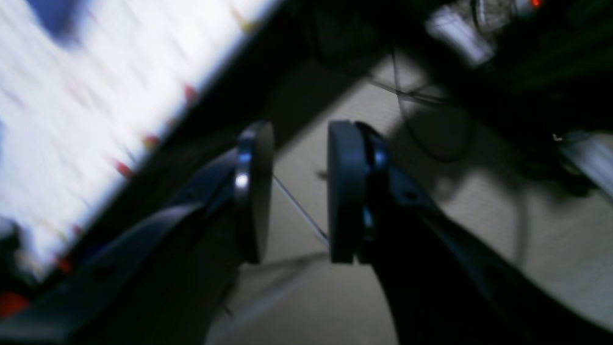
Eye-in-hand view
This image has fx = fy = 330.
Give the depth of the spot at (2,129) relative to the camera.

26.4 centimetres

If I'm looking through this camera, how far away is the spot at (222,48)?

17.9 centimetres

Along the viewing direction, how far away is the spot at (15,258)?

29.5 centimetres

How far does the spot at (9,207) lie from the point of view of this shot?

28.6 centimetres

